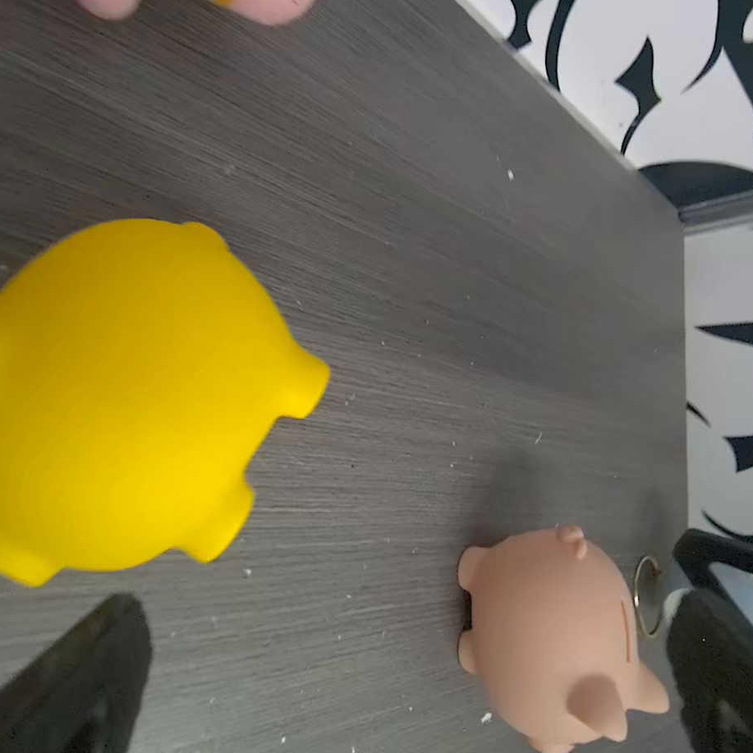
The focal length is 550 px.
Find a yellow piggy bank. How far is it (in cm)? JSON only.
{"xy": [118, 382], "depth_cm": 14.9}
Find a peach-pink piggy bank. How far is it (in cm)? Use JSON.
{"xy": [551, 655], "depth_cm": 31.5}
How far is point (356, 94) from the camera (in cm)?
36.7
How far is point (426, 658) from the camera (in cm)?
35.4
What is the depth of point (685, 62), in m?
0.56
